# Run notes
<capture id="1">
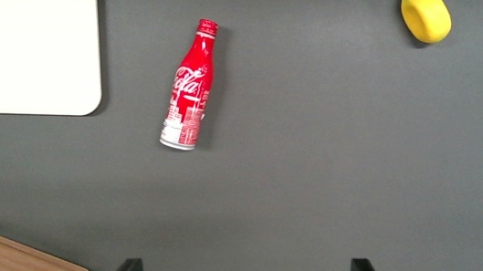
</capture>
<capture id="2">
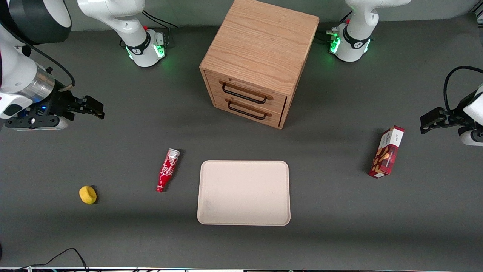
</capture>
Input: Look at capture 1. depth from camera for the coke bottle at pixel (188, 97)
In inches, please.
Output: From the lens, the coke bottle at pixel (188, 97) is about 19.7 inches away.
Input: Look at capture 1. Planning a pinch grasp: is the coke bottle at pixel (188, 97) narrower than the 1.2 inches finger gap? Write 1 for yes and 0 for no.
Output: 0
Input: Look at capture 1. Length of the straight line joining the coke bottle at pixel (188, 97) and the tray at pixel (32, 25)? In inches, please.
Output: Measured point to point, the coke bottle at pixel (188, 97) and the tray at pixel (32, 25) are 10.6 inches apart.
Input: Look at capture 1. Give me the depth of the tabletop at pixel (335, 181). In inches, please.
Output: The distance from the camera to the tabletop at pixel (335, 181) is 22.4 inches.
